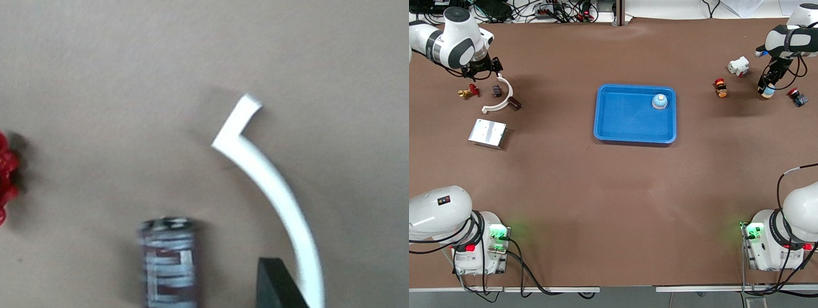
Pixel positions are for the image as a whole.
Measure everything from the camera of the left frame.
1. How far is the dark striped capacitor at pixel x=169, y=274 from me, looking through this camera? Answer in a sentence.
The distance from the camera to the dark striped capacitor at pixel x=169, y=274 is 20.8 centimetres.
2. Which direction and how far sideways to align the fingertips with the dark striped capacitor at pixel x=169, y=274? Answer in a sentence.
To line the gripper up with the dark striped capacitor at pixel x=169, y=274, it needs to move 2.1 centimetres to the right.
